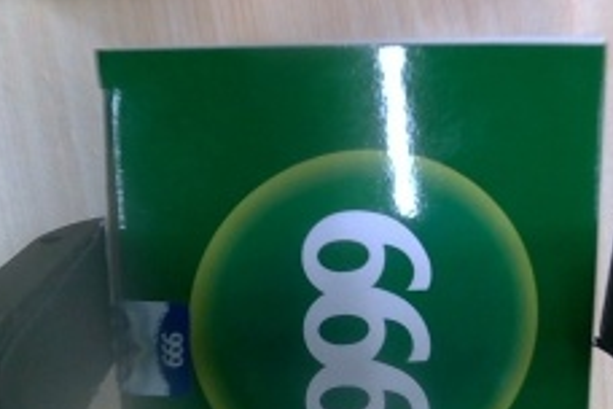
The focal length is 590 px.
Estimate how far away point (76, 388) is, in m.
0.080
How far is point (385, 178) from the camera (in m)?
0.080
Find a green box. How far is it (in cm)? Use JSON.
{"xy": [353, 184], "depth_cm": 8.0}
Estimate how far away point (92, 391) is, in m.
0.085
